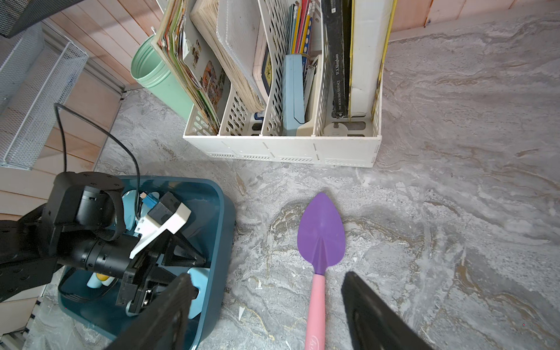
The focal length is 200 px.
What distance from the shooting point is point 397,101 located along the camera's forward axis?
34.2cm

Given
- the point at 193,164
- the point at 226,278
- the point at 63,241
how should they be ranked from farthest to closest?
the point at 193,164, the point at 226,278, the point at 63,241

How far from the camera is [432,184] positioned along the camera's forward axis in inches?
11.22

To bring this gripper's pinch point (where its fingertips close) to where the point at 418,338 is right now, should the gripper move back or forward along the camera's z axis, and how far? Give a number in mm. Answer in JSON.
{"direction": "back", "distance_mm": 37}

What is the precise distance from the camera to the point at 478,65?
1.034ft

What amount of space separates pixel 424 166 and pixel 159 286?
0.43 meters

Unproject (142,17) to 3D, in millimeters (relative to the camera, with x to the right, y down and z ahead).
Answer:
(-322, -368, 494)

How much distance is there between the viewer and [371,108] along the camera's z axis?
0.31 m

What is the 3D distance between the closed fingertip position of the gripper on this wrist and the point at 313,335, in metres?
0.22

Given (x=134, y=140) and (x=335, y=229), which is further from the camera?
(x=134, y=140)

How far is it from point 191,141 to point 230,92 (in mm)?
115

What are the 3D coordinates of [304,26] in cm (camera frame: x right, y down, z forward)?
(6.0, -23.6, 33.8)

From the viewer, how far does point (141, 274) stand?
27.6 cm

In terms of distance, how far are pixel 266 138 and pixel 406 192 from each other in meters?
0.23

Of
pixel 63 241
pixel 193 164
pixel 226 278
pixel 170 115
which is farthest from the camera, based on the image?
pixel 170 115

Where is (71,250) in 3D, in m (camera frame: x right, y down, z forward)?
(-0.259, 0.095, 0.254)

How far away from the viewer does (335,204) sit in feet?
1.06

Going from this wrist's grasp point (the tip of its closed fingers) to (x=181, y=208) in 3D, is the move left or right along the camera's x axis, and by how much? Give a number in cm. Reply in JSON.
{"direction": "left", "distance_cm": 13.4}

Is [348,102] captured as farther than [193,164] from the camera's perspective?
No

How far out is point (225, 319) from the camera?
328 millimetres

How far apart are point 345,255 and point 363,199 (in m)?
0.09

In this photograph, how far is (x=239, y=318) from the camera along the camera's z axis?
0.32 m

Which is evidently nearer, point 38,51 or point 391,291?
point 391,291

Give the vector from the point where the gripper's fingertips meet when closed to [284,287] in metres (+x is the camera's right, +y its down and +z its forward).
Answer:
(0.023, 0.120, 0.217)

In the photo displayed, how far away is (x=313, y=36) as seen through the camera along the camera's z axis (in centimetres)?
37.1

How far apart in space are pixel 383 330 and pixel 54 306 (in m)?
0.75

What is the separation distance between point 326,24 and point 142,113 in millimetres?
617
